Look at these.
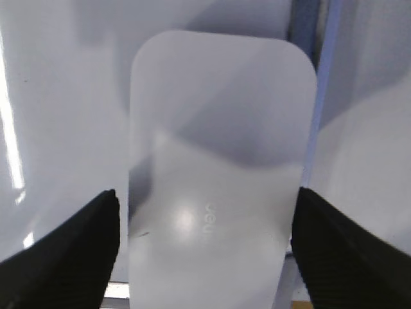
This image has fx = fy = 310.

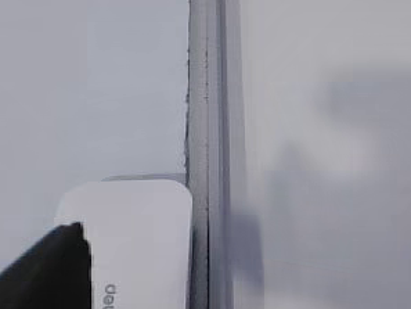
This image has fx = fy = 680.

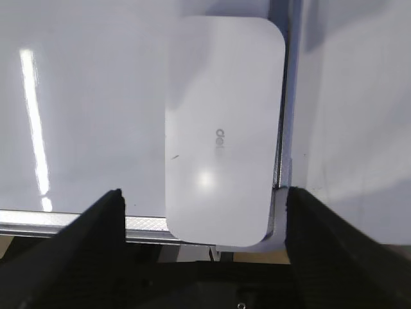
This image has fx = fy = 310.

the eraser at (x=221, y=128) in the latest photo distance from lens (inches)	6.6
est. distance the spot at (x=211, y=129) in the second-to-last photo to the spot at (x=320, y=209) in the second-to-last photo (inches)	2.8
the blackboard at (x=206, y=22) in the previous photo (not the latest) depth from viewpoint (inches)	15.9
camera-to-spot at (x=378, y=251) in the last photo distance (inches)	3.0
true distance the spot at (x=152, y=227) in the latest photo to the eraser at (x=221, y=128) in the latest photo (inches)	3.8
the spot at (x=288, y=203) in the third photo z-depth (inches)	4.6
